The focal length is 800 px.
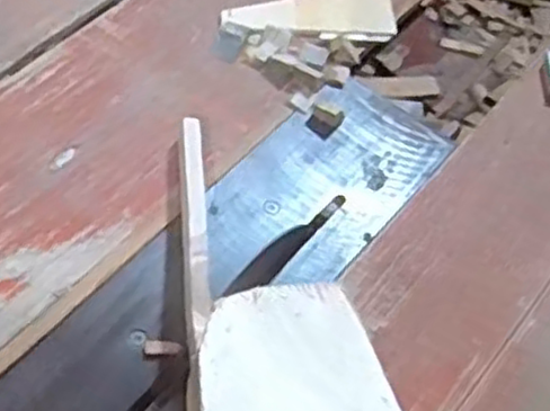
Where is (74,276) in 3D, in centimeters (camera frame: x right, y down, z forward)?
(-18.0, 6.4, 70.7)

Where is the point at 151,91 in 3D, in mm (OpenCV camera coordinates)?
(-134, -123, 867)

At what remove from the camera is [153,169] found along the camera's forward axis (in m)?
0.795

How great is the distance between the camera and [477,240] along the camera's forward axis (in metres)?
0.789

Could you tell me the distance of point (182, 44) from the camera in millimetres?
925

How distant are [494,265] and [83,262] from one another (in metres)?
0.381

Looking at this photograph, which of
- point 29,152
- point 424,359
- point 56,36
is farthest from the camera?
point 56,36

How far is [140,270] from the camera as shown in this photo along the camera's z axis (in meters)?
0.719

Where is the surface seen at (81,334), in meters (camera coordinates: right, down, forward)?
(-0.166, 0.111, 0.675)

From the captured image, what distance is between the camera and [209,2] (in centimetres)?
97.9

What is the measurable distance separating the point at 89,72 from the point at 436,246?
0.414 m

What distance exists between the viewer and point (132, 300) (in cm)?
70.1

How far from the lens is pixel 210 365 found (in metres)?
0.604

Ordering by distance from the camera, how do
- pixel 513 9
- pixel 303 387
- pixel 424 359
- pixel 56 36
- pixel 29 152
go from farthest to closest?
pixel 513 9 > pixel 56 36 > pixel 29 152 > pixel 424 359 > pixel 303 387

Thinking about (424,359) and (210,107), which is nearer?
(424,359)

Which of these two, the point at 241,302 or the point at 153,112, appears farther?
the point at 153,112

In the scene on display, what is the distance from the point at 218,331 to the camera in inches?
24.73

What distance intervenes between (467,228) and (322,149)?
0.537 feet

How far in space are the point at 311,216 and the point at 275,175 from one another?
60mm

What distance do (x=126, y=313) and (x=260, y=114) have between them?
281 millimetres

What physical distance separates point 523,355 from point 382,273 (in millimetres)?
139

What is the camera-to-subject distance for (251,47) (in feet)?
3.023

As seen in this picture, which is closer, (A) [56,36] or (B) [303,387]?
(B) [303,387]
